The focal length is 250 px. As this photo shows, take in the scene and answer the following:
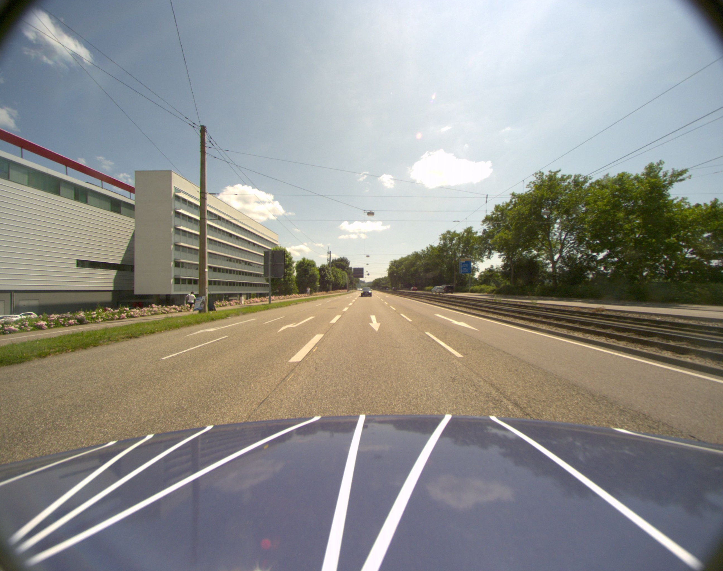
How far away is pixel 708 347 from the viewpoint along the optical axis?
20.6ft

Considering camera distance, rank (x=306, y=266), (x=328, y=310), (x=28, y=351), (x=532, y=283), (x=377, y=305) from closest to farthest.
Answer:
(x=28, y=351) → (x=328, y=310) → (x=377, y=305) → (x=532, y=283) → (x=306, y=266)

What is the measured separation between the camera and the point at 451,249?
222 ft

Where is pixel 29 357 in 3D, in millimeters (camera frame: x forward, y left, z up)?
(6427, 8440, -1759)

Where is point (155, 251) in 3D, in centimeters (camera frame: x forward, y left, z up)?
(5049, 4129, 728)

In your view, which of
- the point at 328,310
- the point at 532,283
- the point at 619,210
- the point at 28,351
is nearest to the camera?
the point at 28,351

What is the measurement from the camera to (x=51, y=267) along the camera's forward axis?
147 ft

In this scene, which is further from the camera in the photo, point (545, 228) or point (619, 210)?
point (545, 228)

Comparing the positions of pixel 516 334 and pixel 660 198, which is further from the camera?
pixel 660 198

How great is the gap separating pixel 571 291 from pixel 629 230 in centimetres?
870

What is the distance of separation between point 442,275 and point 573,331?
71.8 metres

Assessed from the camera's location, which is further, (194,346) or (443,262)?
(443,262)

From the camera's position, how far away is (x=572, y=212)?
1240 inches

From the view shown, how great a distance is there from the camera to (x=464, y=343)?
287 inches

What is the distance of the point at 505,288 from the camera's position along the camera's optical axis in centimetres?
4433

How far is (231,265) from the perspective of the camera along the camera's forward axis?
235ft

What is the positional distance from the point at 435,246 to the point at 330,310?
5819cm

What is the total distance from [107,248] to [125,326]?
61.6m

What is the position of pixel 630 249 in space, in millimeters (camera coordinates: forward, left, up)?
(26324, -27733, 4006)

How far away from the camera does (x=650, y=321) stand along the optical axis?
11.0 m

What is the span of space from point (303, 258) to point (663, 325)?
158ft

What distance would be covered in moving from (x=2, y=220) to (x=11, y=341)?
53838mm

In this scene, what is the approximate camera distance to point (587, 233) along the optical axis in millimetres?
30481
